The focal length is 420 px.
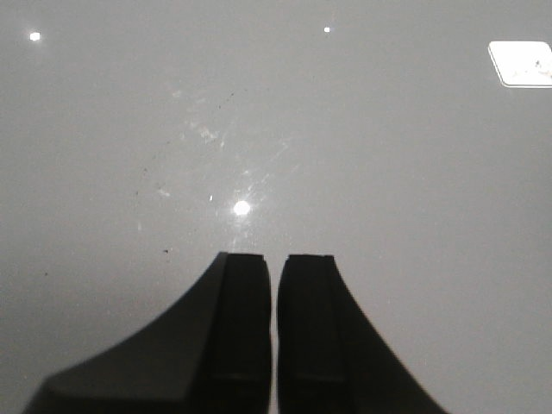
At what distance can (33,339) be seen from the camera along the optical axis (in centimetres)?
24.6

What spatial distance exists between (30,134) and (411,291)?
0.993 ft

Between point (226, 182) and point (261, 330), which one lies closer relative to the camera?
point (261, 330)

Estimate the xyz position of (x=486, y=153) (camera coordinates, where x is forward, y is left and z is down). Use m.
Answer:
(0.326, -0.160, -0.027)

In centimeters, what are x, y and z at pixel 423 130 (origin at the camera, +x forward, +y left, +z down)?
(33.8, -11.7, -4.6)

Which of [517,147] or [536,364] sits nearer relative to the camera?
[536,364]

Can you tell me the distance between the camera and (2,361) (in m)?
0.239

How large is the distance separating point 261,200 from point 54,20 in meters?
0.290

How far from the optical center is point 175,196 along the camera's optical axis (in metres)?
0.301

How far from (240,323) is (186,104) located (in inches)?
11.50

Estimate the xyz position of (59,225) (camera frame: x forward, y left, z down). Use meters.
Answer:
(0.287, 0.147, 0.025)

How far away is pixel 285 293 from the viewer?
0.317 ft

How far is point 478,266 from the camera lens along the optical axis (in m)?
0.274

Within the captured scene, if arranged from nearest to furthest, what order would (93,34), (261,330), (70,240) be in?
(261,330) < (70,240) < (93,34)

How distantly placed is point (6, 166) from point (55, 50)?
0.132 metres

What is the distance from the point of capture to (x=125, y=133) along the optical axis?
13.14 inches

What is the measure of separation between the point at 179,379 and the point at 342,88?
32.9 centimetres

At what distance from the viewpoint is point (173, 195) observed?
11.87 inches

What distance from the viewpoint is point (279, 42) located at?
0.398m

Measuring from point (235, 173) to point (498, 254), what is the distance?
0.187 m

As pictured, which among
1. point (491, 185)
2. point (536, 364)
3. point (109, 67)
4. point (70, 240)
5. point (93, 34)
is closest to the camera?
point (536, 364)

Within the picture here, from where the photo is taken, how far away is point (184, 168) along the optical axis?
1.033 ft

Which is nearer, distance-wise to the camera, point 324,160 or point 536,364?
point 536,364
